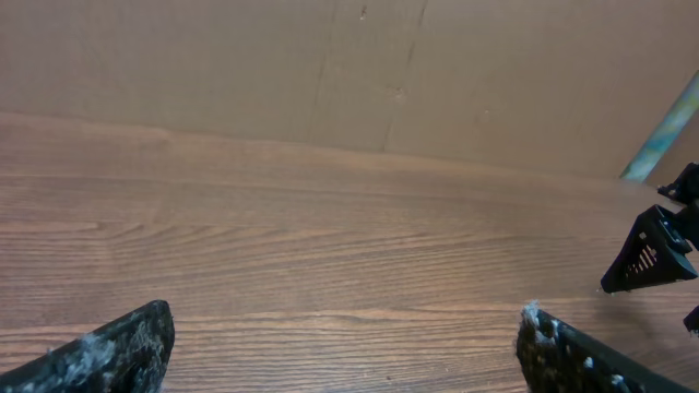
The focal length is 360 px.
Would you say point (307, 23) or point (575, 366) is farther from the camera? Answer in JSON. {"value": "point (307, 23)"}
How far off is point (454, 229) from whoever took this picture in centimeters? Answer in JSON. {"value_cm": 49.1}
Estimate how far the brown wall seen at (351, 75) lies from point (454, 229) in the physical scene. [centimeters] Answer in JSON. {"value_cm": 30.5}
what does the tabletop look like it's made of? Wood, or a wood-look laminate
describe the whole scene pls A brown wood-grain surface fills the lower part of the view, with a plain tan-brown panel standing behind it. Two dark, speckled gripper fingers reach in from the bottom corners with nothing between them. At the right edge there's part of a black mechanical-looking object, with a slanted pale blue-green strip behind it.
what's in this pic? A mostly bare wood-grain tabletop against a plain brown backdrop, with gripper fingers at the bottom corners and a black device partly in view on the right.
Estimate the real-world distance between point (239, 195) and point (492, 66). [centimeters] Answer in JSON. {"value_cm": 51.3}
